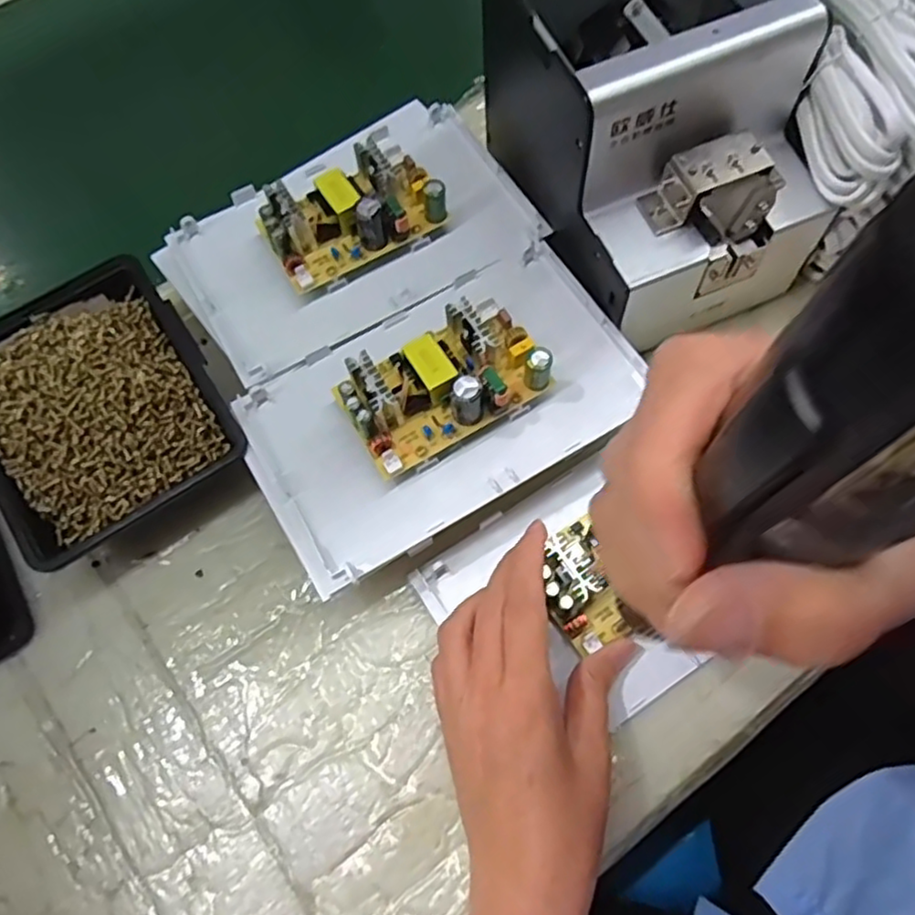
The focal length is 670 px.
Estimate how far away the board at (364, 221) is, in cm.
38.7
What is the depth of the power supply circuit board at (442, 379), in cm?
33.9
